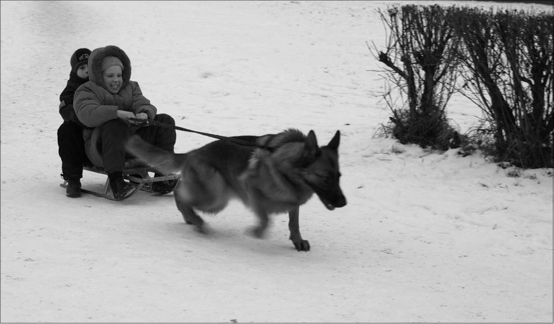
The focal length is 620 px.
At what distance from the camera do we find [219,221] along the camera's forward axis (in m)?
6.25

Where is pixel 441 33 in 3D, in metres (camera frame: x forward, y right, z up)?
(8.43, 2.23, 1.76)

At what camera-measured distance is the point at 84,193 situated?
6.62 metres

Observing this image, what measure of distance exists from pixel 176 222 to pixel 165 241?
0.73m

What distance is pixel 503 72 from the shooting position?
7.73 meters

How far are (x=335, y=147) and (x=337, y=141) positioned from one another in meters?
0.06

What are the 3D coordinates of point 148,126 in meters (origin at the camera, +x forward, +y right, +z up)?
(6.51, -1.35, 0.37)

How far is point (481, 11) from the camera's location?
27.1 feet

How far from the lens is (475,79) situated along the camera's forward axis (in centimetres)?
793

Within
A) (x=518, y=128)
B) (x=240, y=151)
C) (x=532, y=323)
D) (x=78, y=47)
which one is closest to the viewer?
(x=532, y=323)

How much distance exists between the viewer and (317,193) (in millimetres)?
4984

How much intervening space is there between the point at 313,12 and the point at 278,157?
50.1ft

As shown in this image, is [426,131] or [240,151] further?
[426,131]

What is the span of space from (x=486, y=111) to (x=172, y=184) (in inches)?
163

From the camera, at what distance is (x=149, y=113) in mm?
6445

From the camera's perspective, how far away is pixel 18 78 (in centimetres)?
1209

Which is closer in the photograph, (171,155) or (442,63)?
(171,155)

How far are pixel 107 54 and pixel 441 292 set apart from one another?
394 centimetres

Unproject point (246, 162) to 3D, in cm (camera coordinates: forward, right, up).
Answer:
(532, -27, 0)

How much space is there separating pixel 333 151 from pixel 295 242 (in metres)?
0.89

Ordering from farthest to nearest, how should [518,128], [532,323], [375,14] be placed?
[375,14] → [518,128] → [532,323]

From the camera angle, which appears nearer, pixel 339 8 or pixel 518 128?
pixel 518 128

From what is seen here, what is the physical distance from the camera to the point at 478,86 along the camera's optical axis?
309 inches
